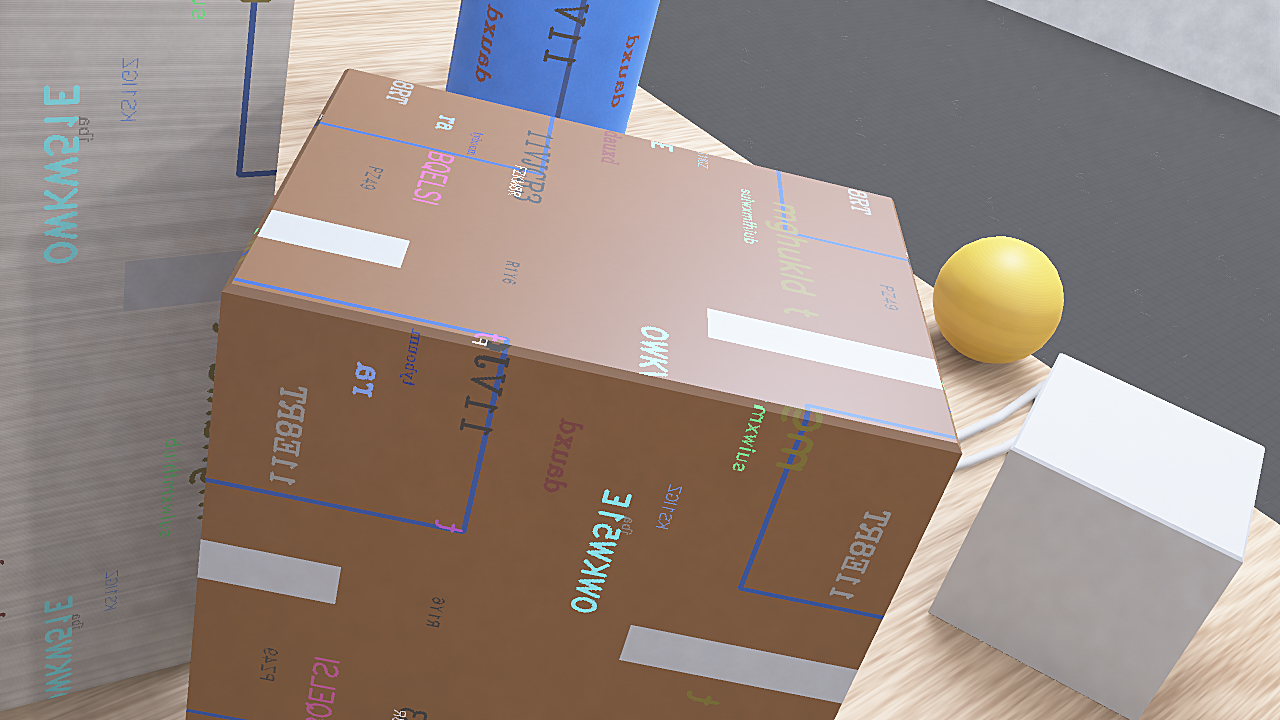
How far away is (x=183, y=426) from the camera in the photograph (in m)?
0.232

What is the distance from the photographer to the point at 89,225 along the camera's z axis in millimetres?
200

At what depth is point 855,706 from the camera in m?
0.303

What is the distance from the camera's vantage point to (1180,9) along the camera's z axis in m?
3.133

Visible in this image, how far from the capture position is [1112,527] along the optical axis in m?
0.302

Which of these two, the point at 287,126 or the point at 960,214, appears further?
the point at 960,214

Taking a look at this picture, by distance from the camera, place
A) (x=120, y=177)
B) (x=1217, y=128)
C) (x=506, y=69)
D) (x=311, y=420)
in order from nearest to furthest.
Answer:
(x=311, y=420)
(x=120, y=177)
(x=506, y=69)
(x=1217, y=128)

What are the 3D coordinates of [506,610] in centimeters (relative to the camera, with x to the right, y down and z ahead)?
(-1.7, 3.2, 17.6)

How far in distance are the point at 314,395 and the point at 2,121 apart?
6.6 centimetres

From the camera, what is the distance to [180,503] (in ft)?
0.794

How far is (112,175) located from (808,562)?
0.114m

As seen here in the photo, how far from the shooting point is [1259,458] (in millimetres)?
328

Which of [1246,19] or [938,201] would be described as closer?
[938,201]

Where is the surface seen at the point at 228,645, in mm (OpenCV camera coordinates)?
(-55, 38, 181)

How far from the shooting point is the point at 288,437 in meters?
0.161

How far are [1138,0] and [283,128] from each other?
121.76 inches

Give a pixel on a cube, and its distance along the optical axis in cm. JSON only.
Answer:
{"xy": [1104, 537], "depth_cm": 30.4}

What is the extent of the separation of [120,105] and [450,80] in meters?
0.278
